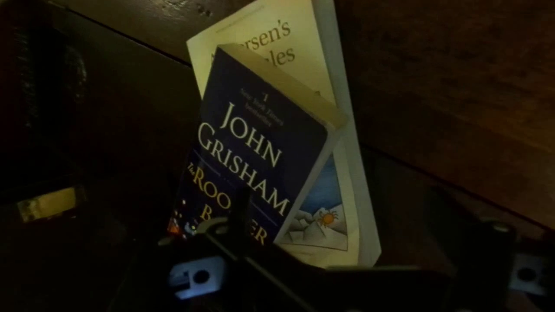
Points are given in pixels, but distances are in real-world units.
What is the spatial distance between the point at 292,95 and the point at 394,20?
0.279 feet

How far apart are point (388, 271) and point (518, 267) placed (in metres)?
0.055

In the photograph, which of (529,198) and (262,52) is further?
(262,52)

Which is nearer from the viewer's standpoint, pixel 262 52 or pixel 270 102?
pixel 270 102

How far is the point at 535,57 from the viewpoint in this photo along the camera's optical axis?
171 millimetres

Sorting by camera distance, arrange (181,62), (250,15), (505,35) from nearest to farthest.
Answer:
(505,35), (250,15), (181,62)

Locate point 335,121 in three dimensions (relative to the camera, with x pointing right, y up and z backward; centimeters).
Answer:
(3.4, 2.2, -19.0)

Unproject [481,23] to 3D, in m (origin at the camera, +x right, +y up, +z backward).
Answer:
(0.115, 0.077, -0.181)

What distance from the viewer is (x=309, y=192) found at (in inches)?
9.15

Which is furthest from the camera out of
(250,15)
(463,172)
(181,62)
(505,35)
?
(181,62)

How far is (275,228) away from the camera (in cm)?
22.2

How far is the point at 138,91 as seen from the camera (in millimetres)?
373

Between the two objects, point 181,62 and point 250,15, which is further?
point 181,62

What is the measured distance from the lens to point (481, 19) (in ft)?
0.594

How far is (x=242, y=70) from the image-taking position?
0.207 meters

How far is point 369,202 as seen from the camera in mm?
225

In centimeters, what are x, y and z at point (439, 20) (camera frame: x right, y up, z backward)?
(9.6, 8.4, -19.2)

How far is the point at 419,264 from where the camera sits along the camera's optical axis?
22.7 cm

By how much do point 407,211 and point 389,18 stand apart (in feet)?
0.429

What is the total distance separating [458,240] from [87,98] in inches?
18.79

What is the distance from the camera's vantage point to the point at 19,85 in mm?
497

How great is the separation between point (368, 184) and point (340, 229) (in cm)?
3.9

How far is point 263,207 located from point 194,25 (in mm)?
195
